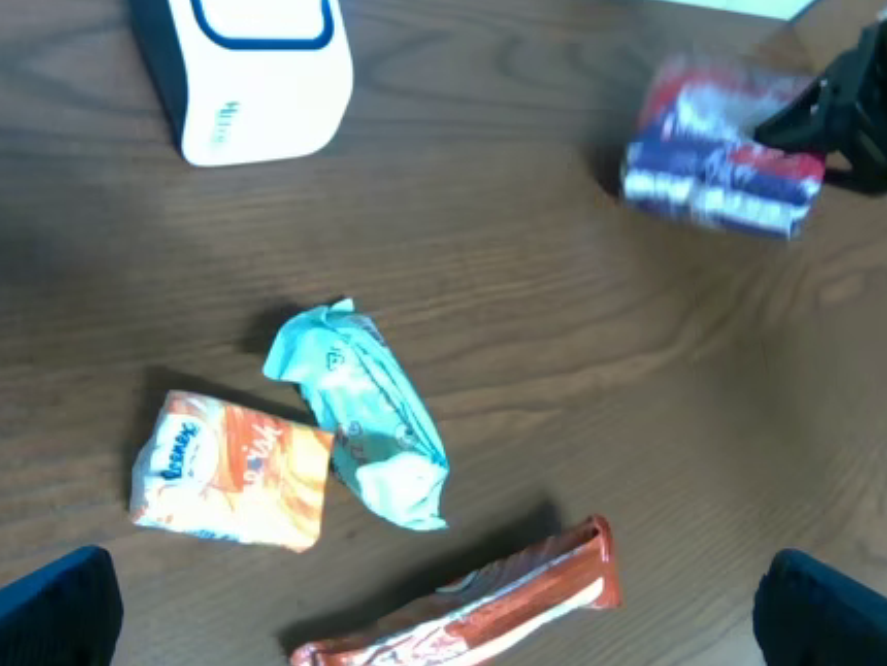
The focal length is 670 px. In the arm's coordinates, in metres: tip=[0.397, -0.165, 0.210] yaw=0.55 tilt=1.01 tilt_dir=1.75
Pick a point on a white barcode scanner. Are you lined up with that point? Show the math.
White barcode scanner: at (238, 36)
Spot straight below the gripper: (153, 641)
Error right in the image ~ -0.023 m (as if seen from straight overhead; perspective puts the point's pixel right of the landing spot)
Error up in the image ~ 0.253 m
Image right, in the arm's axes = (cos(yaw), sin(yaw)) = (cos(0.55), sin(0.55)) = (0.853, 0.523)
Image up, in the arm's axes = (-sin(yaw), cos(yaw)) = (-0.523, 0.853)
Move = error right * image right + error up * image up = -0.023 * (0.853, 0.523) + 0.253 * (-0.523, 0.853) = (-0.152, 0.204) m
Goal = tip + move = (0.397, -0.165) + (-0.152, 0.204) = (0.245, 0.039) m
Length of the move = sqrt((-0.152)**2 + 0.204**2) = 0.254 m
Lined up (within 0.02 m)? 0.254 >= 0.02, so no
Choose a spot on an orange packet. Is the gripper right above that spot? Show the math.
Orange packet: at (230, 475)
Spot straight below the gripper: (153, 641)
Error right in the image ~ 0.012 m
Error up in the image ~ 0.060 m
Image right, in the arm's axes = (cos(yaw), sin(yaw)) = (cos(0.55), sin(0.55)) = (0.853, 0.523)
Image up, in the arm's axes = (-sin(yaw), cos(yaw)) = (-0.523, 0.853)
Move = error right * image right + error up * image up = 0.012 * (0.853, 0.523) + 0.060 * (-0.523, 0.853) = (-0.021, 0.057) m
Goal = tip + move = (0.397, -0.165) + (-0.021, 0.057) = (0.376, -0.108) m
Length of the move = sqrt((-0.021)**2 + 0.057**2) = 0.061 m
Lined up (within 0.02 m)? 0.061 >= 0.02, so no
